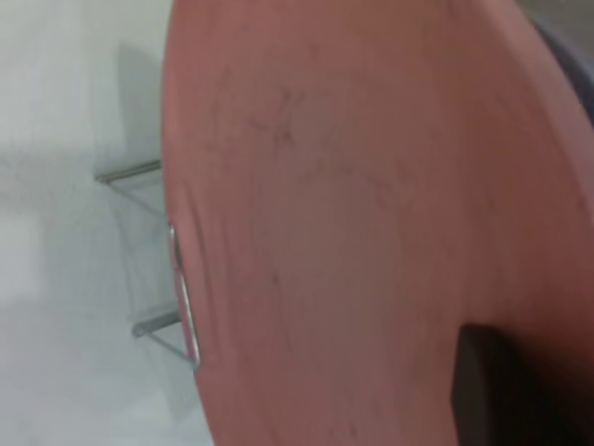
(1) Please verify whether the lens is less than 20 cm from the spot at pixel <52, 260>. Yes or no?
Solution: No.
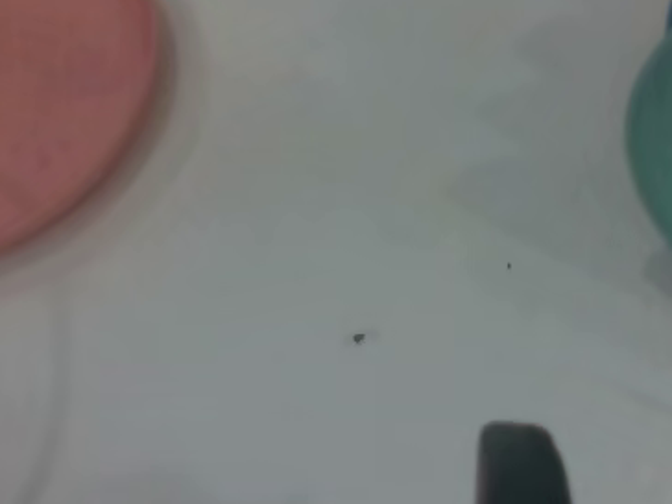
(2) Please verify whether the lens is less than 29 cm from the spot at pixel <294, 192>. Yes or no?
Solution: No.
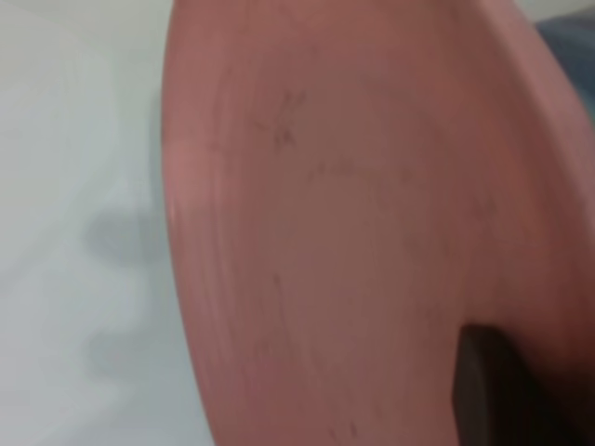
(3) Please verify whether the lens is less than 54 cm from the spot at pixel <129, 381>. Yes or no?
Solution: Yes.
